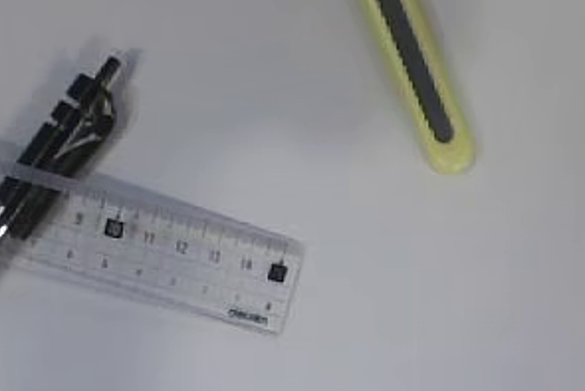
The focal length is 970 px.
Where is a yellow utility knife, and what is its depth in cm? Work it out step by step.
Position in the image: (391, 2)
Opposite edges: (375, 36), (422, 16)
Span in the image = sqrt((422 - 375)^2 + (36 - 16)^2) = 51 px
Actual span ≈ 1.5 cm
Distance = focal length * actual span / span in the image = 970 * 1.5 / 51 = 28.5 cm
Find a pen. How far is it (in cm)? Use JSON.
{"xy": [78, 128], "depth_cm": 27.7}
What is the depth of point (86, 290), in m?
0.290
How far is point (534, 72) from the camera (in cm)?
30.2
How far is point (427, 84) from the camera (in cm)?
29.2
